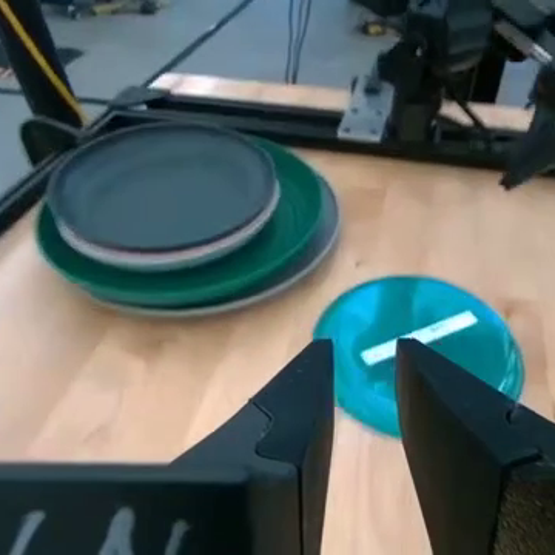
Prompt: How far must I translate sideways so my jaws align with the dark grey-black plate at pixel (164, 185)?
Response: Left: 0.155 m

Prompt: Is the white strip label at pixel (461, 321) to your left, gripper-wise?
Response: No

Prompt: Determine whether the dark green plate at pixel (191, 285) is within 0.14 m of the end-effector fingertips.
Response: No

